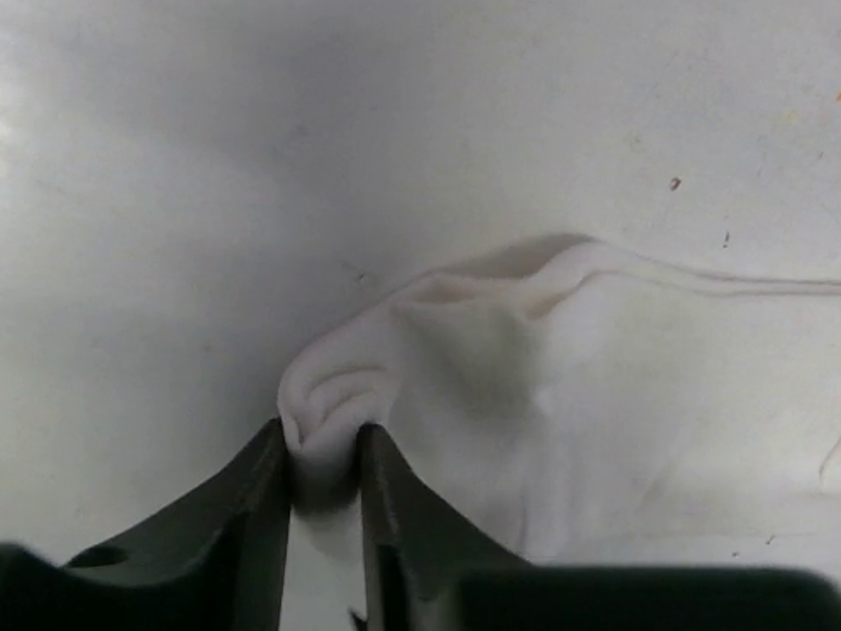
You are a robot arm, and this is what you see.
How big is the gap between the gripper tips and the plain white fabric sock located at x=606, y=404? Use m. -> Roughly 0.083 metres.
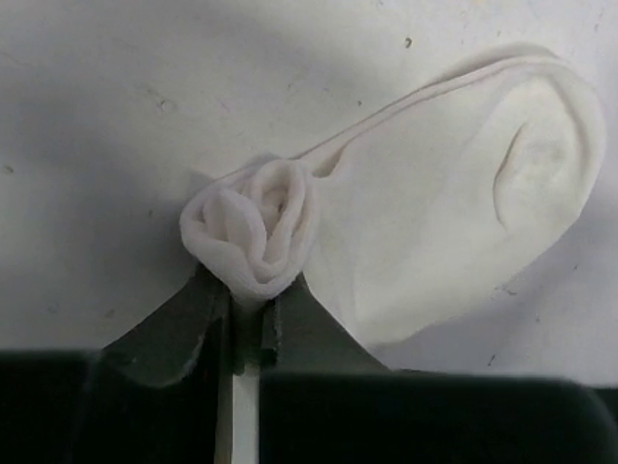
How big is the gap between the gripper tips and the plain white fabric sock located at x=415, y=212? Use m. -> Roughly 0.065 metres.
